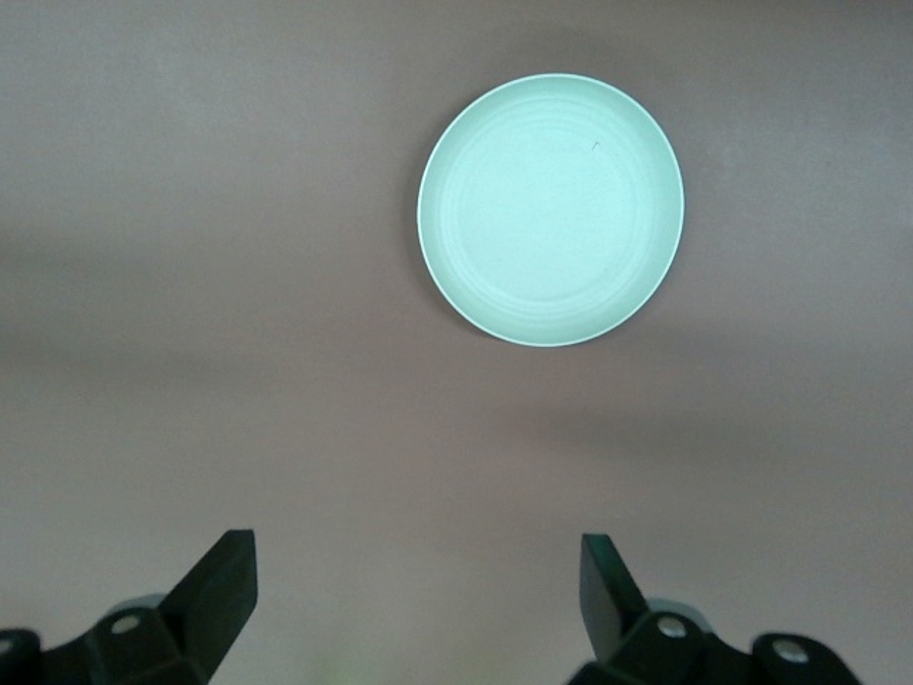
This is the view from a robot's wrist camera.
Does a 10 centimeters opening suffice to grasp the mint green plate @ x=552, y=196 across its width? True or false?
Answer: false
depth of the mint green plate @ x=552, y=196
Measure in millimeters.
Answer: approx. 479 millimeters
